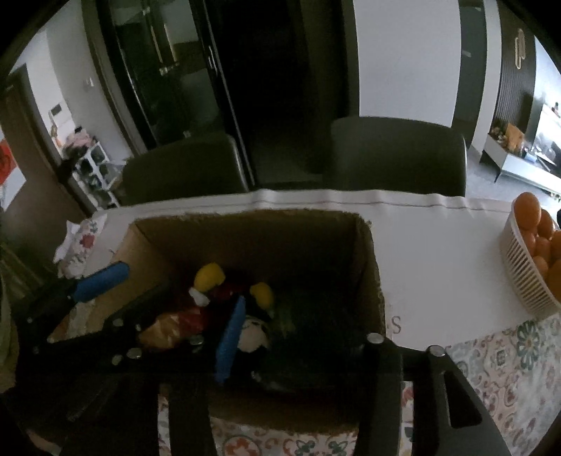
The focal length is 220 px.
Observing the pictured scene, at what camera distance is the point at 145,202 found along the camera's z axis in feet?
1.604

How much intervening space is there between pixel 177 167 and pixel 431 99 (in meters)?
1.249

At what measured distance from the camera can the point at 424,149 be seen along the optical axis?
1.216 feet

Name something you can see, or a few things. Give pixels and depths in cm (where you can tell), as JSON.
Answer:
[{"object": "counter", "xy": [438, 253], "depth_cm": 28.2}, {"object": "dark green knit", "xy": [309, 322]}]

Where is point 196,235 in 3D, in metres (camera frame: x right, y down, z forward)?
(-0.085, -0.006, 0.199)

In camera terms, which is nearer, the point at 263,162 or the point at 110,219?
the point at 110,219

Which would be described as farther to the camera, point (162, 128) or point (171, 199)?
point (162, 128)

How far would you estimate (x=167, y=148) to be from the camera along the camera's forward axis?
0.416m

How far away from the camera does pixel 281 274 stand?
23.8cm

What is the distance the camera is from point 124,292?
175 millimetres

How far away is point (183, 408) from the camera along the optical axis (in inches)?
1.69

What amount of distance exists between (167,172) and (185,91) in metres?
1.013

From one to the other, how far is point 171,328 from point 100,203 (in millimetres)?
1990

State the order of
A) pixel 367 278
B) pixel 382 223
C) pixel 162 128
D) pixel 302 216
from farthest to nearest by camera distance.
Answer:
pixel 162 128 > pixel 382 223 > pixel 302 216 > pixel 367 278

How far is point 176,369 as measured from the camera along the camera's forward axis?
0.060 metres

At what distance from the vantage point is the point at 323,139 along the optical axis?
1301 mm

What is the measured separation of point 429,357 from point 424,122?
50.3 centimetres

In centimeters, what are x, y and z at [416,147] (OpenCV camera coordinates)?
(28.9, -20.5, 37.3)
